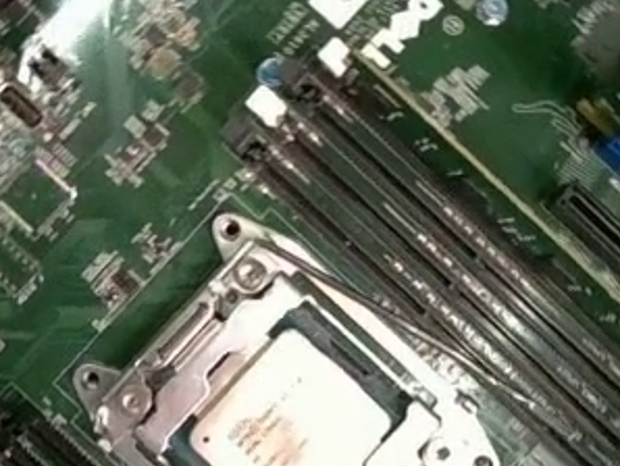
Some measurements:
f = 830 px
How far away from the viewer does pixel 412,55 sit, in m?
Close to 0.228 m.

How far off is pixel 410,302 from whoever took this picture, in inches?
It's roughly 8.8 in from the lens.

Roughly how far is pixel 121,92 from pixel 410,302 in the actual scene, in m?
The distance is about 0.097 m.

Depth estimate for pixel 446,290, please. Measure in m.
0.225 m.

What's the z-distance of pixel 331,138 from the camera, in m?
The depth is 0.223 m.

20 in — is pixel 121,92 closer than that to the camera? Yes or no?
yes

